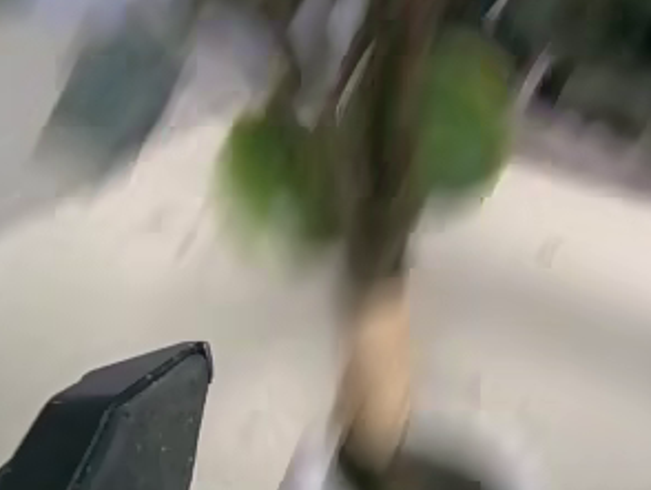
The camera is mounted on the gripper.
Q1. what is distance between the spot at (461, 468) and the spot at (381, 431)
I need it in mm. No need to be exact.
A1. 16mm.

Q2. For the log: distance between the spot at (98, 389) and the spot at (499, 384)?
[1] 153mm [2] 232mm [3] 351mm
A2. [3]

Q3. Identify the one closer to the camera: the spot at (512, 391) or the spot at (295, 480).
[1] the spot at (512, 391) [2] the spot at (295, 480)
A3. [2]

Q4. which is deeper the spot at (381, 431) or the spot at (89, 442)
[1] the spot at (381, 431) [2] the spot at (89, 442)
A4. [1]

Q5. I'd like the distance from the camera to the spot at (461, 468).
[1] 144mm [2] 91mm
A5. [1]

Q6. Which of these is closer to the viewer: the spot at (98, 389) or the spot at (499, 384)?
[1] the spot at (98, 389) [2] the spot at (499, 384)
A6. [1]

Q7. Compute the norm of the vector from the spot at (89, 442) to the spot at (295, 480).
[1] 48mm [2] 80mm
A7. [2]

